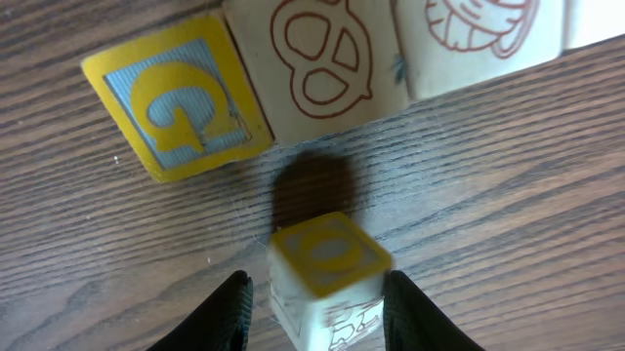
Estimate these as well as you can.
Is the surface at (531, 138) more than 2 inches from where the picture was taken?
yes
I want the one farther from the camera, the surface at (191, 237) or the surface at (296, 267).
the surface at (191, 237)
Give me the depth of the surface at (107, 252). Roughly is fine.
5 inches
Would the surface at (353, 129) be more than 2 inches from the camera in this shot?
yes
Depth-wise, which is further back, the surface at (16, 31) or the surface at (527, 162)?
the surface at (527, 162)
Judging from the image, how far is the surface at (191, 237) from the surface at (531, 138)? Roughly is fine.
5 inches
